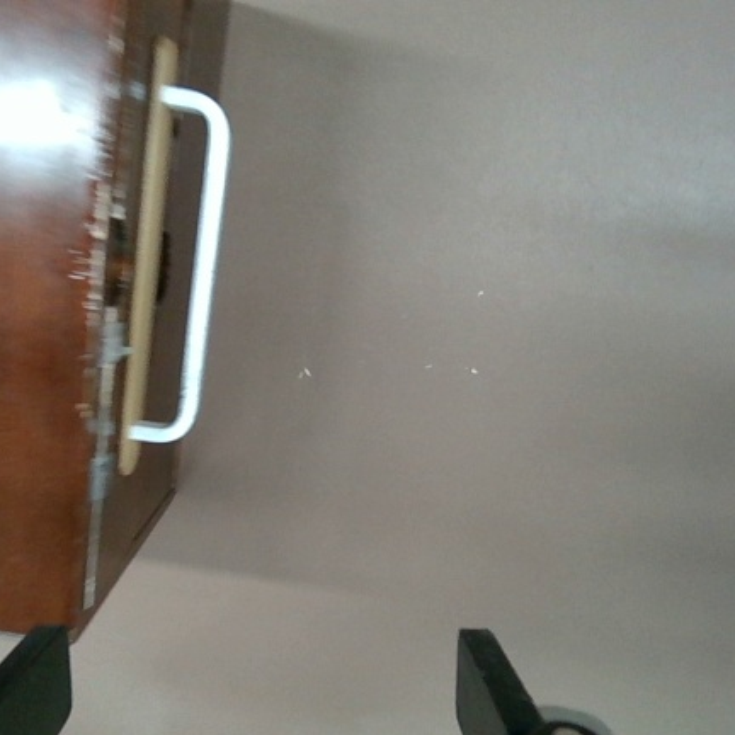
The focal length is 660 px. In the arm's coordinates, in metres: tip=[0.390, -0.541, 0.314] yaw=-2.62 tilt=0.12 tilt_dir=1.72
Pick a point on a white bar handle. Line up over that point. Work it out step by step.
White bar handle: pixel (188, 101)
Where the gripper would land: (309, 412)
Error right in the image ~ -0.045 m
Error up in the image ~ 0.175 m
Image right, in the arm's axes = (cos(yaw), sin(yaw)) = (cos(-2.62), sin(-2.62)) = (-0.867, -0.498)
Image up, in the arm's axes = (-sin(yaw), cos(yaw)) = (0.498, -0.867)
Move = error right * image right + error up * image up = -0.045 * (-0.867, -0.498) + 0.175 * (0.498, -0.867) = (0.126, -0.129) m
New position = tip + move = (0.390, -0.541) + (0.126, -0.129) = (0.516, -0.670) m
Length of the move = sqrt(0.126**2 + (-0.129)**2) = 0.180 m
Lined up already (within 0.02 m)? 0.180 >= 0.02, so no
